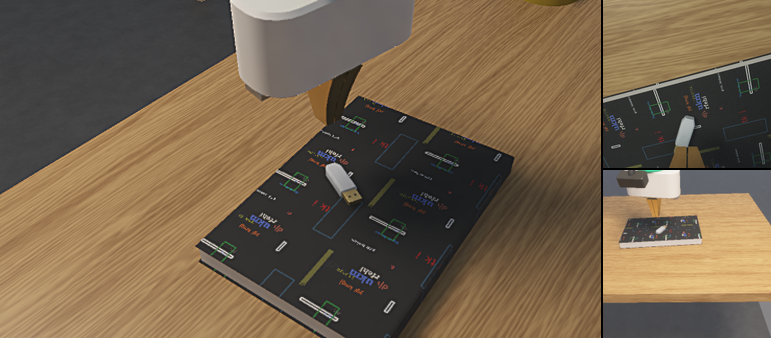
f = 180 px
Quick one: depth of the book seen at (722, 133)? In cm, please. Just the number.

20.7

How far does the USB stick seen at (685, 132) lie from the point of view of this shot? In cm, please. Just the number.

19.5

Identify whichever of the point at (749, 156) and the point at (742, 17) lies farther from the camera.

point at (749, 156)

How far from the USB stick seen at (685, 132) is the point at (638, 41)? In cm, please. Just the number.

10.7

What's the range from the camera to the point at (619, 129)? In cm, please. Just the number.

20.4

How far from the camera would you say the point at (638, 41) is? In cm, please. Just the number.

19.0

Could you estimate how far the point at (635, 123) is from the camera? In cm, please. Just the number.

20.1

